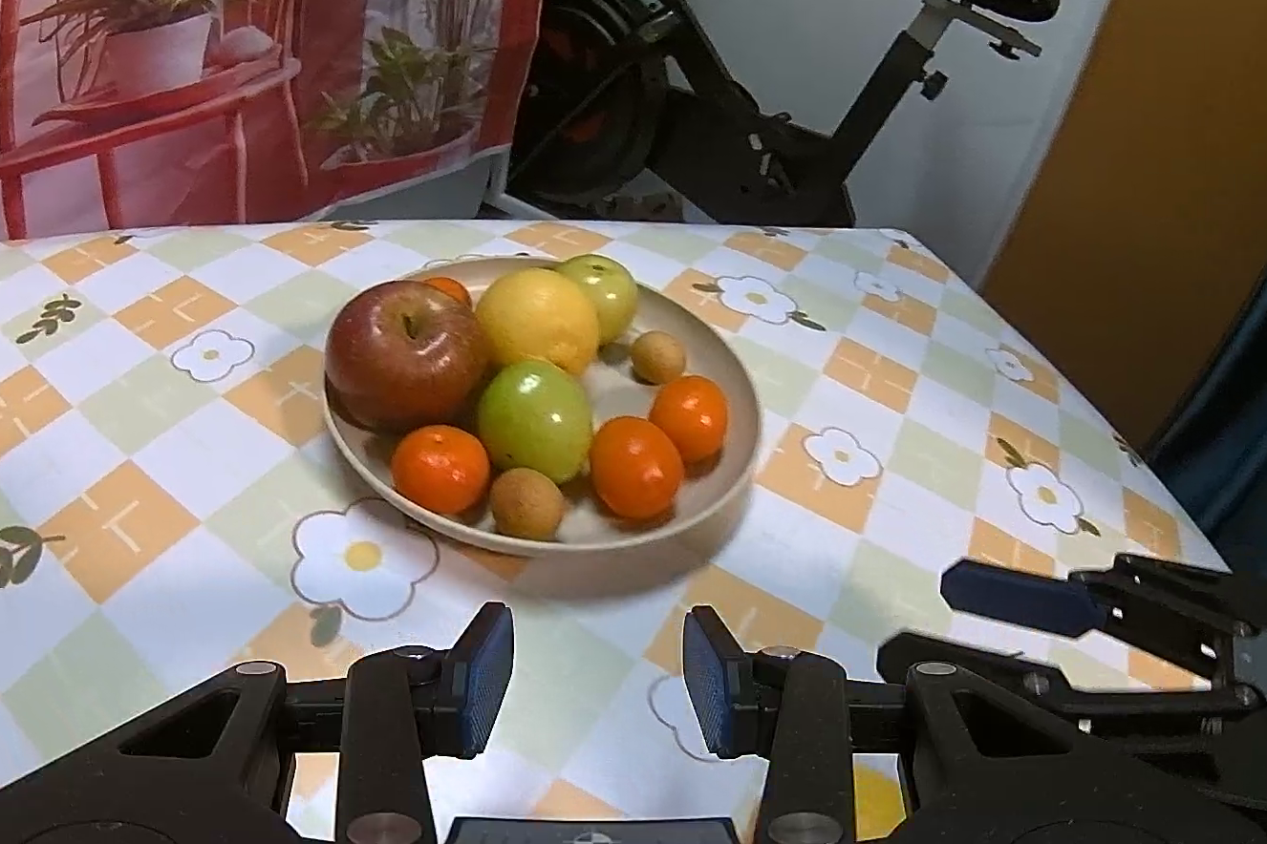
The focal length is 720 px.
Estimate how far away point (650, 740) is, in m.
0.23
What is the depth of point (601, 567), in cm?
27.6
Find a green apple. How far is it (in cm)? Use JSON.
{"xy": [533, 418], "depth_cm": 26.8}
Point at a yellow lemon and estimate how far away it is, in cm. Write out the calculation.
Location: (536, 320)
Endpoints: (475, 309), (601, 328)
Size in the image = √((601 - 475)² + (328 - 309)²) = 127 px
Actual size ≈ 5.5 cm
Depth = focal length × actual size / size in the image = 720 × 5.5 / 127 = 31.2 cm
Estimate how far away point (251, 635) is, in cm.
22.5
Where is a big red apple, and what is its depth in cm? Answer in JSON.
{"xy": [406, 353], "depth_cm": 26.4}
